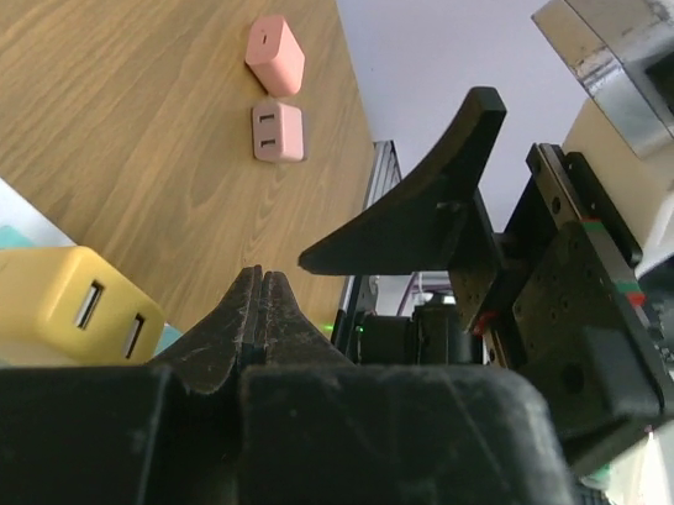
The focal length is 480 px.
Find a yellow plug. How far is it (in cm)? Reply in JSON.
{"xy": [30, 306], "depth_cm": 10.9}
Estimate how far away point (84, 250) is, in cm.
11.8
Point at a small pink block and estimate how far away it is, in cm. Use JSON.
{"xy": [274, 56], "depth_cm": 33.8}
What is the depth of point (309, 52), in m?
0.463
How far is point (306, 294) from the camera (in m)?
0.439
